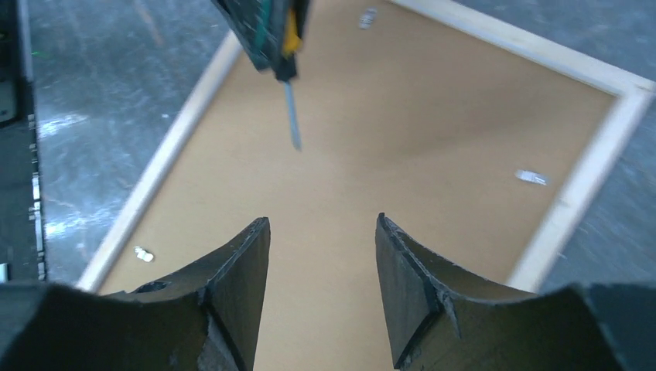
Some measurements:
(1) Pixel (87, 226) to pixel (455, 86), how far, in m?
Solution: Best guess: 0.389 m.
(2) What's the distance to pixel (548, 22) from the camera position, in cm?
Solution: It's about 28.3 cm away.
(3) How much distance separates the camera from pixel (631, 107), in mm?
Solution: Somewhere near 261 mm.
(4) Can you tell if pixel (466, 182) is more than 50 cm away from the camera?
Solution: No.
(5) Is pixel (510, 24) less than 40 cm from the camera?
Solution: Yes.
